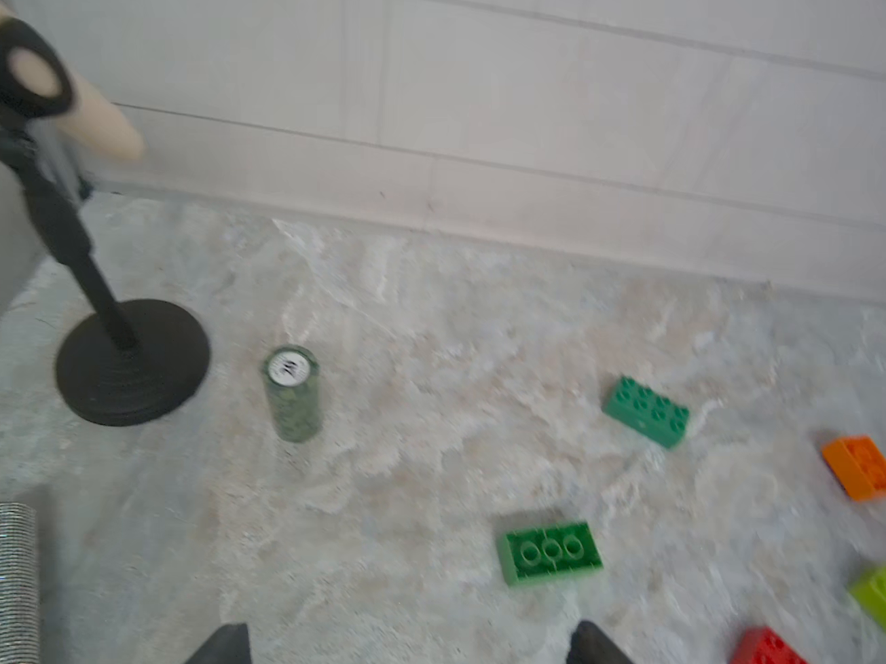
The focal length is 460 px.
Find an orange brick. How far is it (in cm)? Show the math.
Location: (867, 476)
Edge pixels: (842, 484), (883, 456)
Apparent size = sqrt((883 - 842)**2 + (484 - 456)**2) = 50 px
Physical size ~ 4.1 cm
Distance = focal length * physical size / apparent size = 460 * 4.1 / 50 = 37.7 cm
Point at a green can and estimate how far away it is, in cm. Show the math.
Location: (292, 364)
Edge pixels: (285, 346), (304, 441)
Apparent size = sqrt((304 - 285)**2 + (441 - 346)**2) = 97 px
Physical size ~ 7.0 cm
Distance = focal length * physical size / apparent size = 460 * 7.0 / 97 = 33.2 cm
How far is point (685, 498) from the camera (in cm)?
36.3
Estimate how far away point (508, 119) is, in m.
0.440
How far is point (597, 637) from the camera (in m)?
0.086
